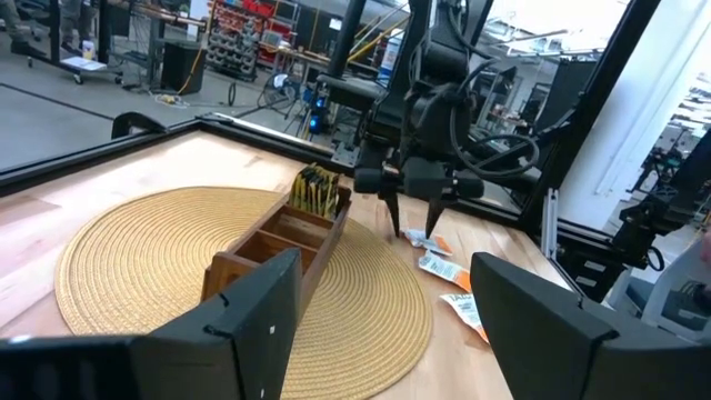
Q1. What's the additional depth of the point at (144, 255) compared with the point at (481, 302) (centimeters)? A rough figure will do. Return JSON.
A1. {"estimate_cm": 25}

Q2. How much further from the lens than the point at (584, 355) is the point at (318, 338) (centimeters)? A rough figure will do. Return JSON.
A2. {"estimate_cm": 26}

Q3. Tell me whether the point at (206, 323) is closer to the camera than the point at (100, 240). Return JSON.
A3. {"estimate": true}

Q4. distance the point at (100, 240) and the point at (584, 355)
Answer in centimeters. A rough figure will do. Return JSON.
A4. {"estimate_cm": 41}

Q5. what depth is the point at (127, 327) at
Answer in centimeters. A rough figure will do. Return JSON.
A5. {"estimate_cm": 27}

